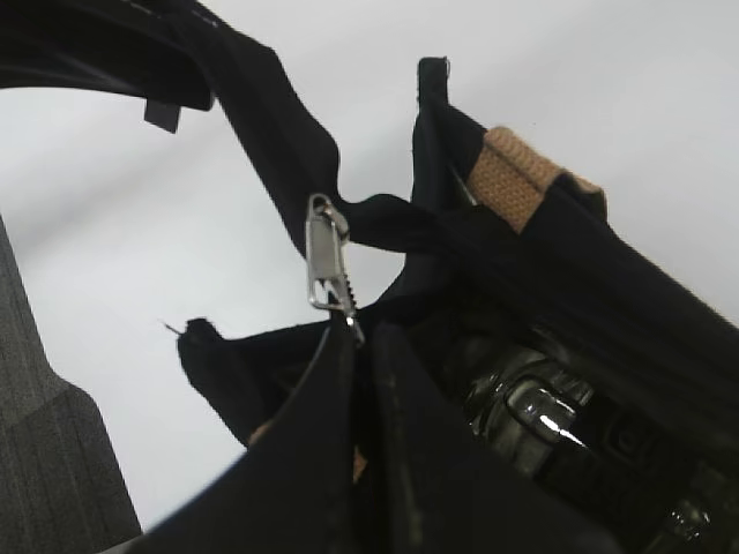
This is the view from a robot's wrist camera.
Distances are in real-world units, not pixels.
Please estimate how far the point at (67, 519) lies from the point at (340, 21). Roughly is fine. 1.25 m
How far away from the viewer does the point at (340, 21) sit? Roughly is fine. 0.49 m
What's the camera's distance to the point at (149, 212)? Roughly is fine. 0.47 m
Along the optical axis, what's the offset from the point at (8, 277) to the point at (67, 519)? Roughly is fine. -0.25 m
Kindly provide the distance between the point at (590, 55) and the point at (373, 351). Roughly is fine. 0.37 m
